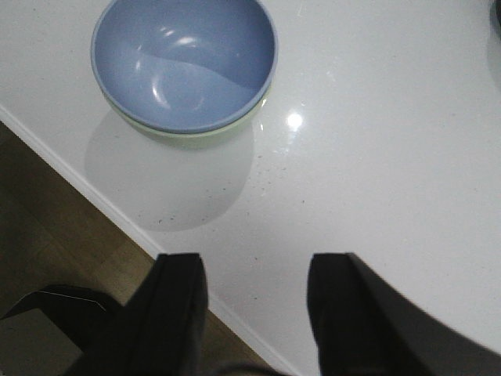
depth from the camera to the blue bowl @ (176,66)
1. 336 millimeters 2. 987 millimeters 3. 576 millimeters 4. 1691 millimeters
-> 1. 336 millimeters
